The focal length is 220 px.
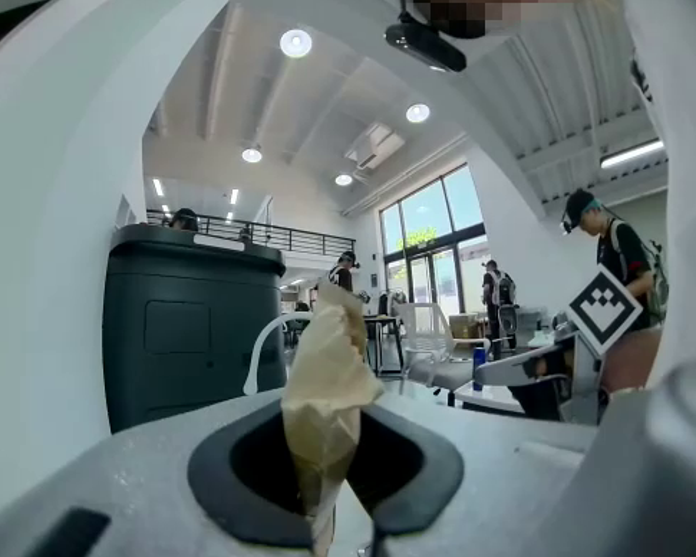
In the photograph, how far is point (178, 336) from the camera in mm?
406

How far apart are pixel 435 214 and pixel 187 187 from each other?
21.669ft

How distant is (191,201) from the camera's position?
14.823 feet

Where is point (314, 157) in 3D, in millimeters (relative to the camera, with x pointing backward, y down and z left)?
(-5806, -3564, 898)

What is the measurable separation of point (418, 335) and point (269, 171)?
19.474ft

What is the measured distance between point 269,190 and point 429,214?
455.8cm

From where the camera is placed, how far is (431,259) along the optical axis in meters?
5.910

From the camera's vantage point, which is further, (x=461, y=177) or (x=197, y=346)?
(x=461, y=177)

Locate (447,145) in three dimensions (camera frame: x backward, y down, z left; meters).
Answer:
(-4.560, -3.129, -2.421)

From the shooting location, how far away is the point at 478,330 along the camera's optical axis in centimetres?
432.1

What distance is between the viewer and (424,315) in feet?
5.491

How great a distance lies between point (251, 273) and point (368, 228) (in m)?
6.877

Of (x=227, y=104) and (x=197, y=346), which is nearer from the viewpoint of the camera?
(x=197, y=346)

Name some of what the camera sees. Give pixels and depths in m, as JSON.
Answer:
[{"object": "wad", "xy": [323, 378], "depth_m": 0.084}, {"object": "dark grey cabinet", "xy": [197, 325], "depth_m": 0.444}]

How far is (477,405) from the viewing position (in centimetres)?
75.4

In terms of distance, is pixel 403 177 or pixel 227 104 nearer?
pixel 227 104

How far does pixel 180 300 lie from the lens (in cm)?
42.2

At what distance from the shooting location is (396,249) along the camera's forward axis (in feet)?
22.170
